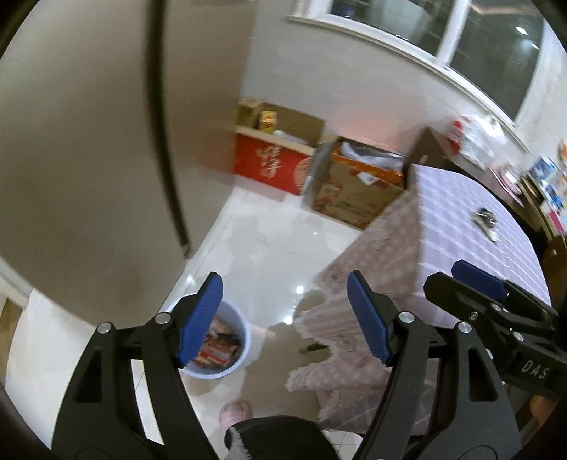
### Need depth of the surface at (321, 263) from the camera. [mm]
1014

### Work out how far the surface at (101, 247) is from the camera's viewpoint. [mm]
344

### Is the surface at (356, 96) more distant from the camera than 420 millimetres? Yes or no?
yes

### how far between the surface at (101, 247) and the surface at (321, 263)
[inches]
35.1

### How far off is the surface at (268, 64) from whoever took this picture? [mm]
963

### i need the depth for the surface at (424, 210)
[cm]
25.9

